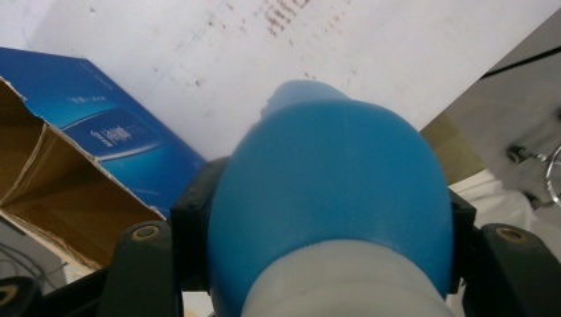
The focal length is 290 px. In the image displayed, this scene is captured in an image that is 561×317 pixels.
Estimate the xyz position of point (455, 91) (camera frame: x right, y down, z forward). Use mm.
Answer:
(228, -88, 372)

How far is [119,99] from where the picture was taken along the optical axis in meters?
0.353

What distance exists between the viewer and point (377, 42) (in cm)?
35.8

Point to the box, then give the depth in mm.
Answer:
(80, 172), 350 mm

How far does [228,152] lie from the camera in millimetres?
402

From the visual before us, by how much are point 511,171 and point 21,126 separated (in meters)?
1.364

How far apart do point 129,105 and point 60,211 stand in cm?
14.5

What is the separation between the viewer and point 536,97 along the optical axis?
974 millimetres

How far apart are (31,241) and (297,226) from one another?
1.606 m

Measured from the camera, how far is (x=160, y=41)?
0.365 m

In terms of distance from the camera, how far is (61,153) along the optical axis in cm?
27.8

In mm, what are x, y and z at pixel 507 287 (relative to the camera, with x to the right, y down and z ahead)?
(44, 25, 55)

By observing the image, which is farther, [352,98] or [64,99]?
[352,98]

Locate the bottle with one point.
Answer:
[331,192]

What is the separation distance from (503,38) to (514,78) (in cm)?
79.5

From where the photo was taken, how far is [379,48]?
0.360m

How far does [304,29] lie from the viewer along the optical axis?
1.167 feet

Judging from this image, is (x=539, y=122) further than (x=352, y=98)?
Yes

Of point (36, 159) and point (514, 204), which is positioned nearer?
point (36, 159)
